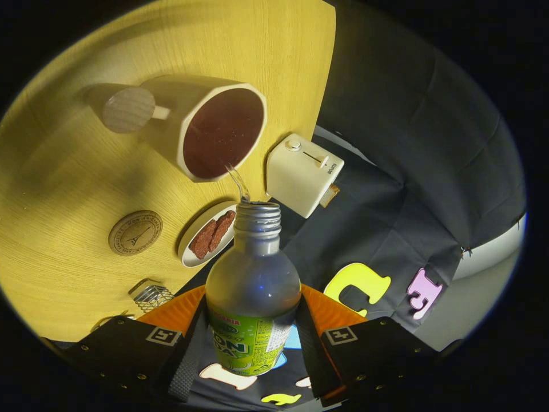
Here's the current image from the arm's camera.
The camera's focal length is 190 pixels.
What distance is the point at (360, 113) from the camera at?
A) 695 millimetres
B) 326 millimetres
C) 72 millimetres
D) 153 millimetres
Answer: A
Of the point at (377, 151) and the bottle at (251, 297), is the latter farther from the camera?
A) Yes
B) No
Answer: B
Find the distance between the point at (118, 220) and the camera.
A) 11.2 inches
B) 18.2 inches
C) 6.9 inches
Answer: C
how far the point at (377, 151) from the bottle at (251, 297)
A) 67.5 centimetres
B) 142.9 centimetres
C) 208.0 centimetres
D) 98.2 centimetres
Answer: D
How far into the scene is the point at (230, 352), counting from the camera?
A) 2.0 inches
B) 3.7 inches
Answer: B
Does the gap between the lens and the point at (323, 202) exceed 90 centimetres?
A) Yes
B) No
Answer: B
